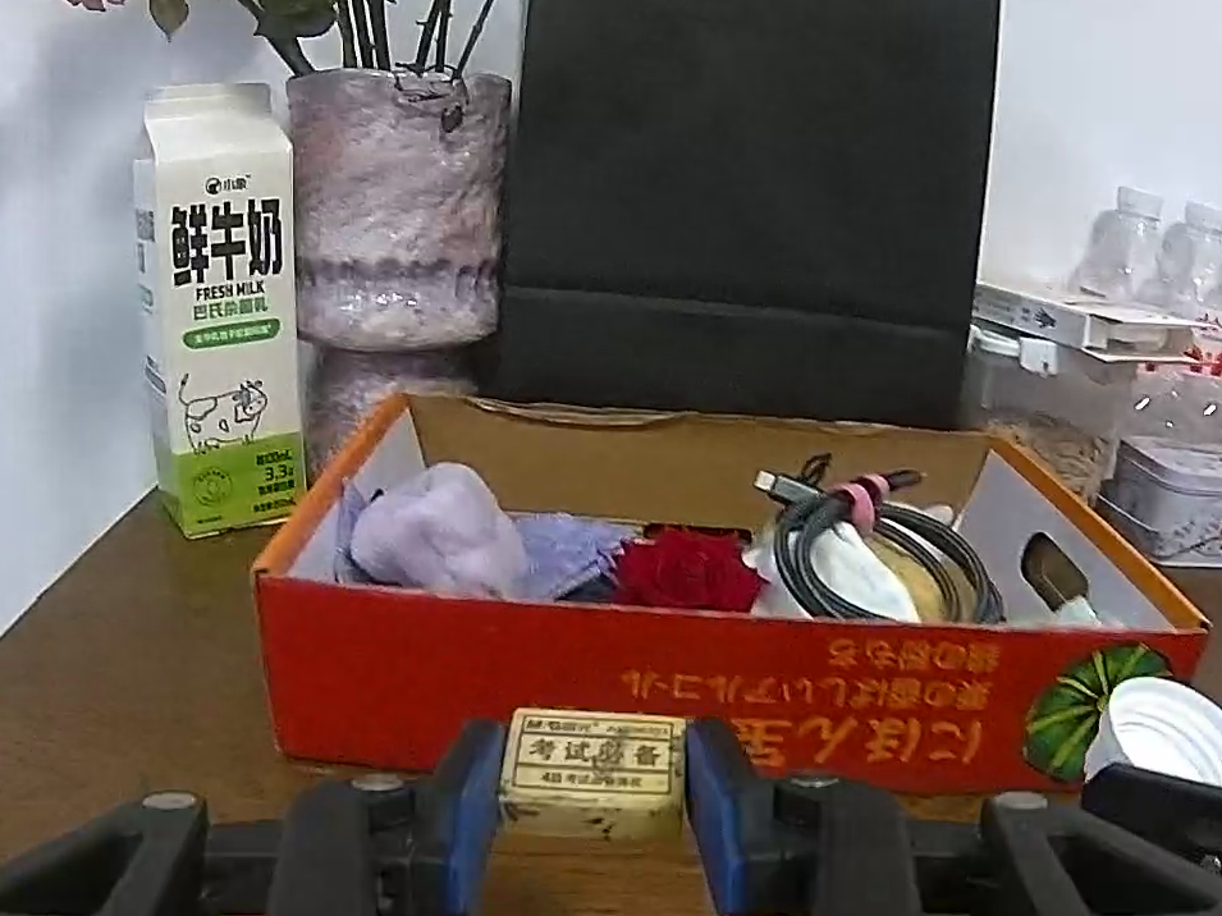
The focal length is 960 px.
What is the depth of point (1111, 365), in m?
0.48
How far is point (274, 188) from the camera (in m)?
0.43
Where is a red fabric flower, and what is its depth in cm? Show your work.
Position in the image: (682, 567)
Endpoints: (616, 563), (756, 575)
Apparent span = sqrt((756 - 616)^2 + (575 - 563)^2) = 141 px
Real span: about 5.3 cm
Distance from the camera = focal length * real span / apparent span = 960 * 5.3 / 141 = 36.1 cm
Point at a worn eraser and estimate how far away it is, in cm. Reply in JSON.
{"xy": [576, 774], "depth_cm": 14.5}
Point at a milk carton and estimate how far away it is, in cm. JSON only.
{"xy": [214, 209], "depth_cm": 41.9}
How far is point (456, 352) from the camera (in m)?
0.51
